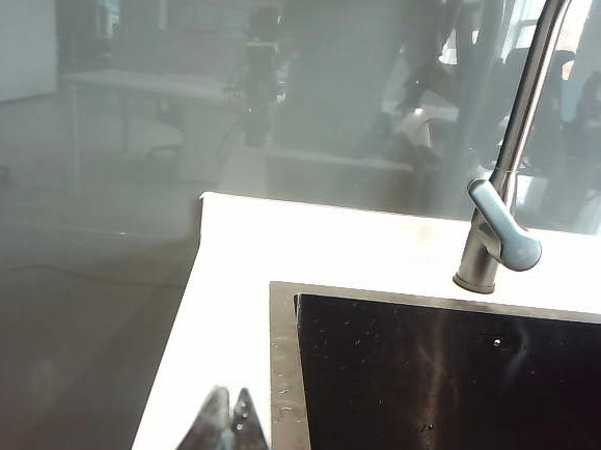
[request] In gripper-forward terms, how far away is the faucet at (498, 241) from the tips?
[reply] ~34.2 centimeters
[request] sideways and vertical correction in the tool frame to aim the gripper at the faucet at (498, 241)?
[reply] Right: 22.8 centimeters and down: 17.4 centimeters
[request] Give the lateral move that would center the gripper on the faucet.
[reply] Right: 22.8 centimeters
